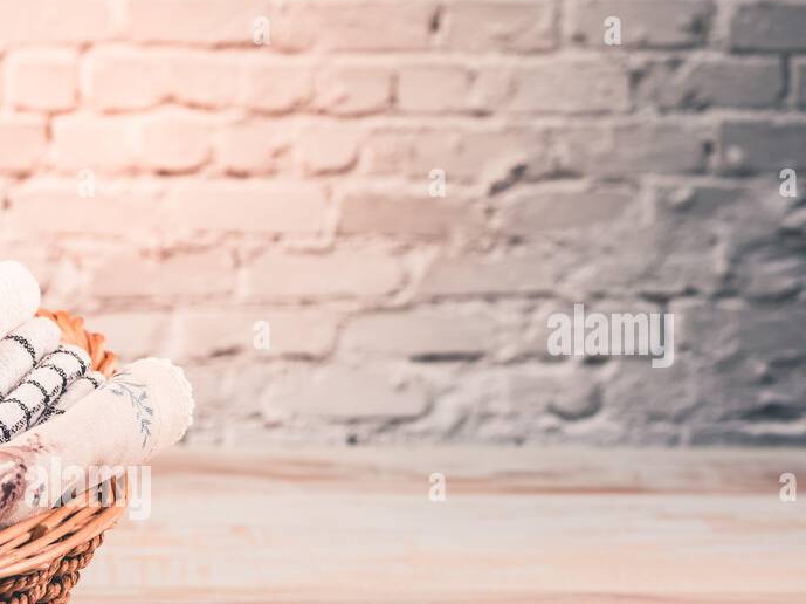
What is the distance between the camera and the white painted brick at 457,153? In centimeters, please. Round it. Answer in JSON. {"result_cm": 252}
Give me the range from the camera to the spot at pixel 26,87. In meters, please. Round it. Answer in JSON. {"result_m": 2.48}
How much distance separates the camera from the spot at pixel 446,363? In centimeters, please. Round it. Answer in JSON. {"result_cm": 256}
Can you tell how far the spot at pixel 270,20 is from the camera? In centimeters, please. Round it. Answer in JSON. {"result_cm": 248}
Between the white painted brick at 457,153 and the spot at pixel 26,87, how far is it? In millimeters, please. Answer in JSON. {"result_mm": 478}
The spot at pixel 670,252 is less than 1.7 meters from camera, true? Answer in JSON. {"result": false}
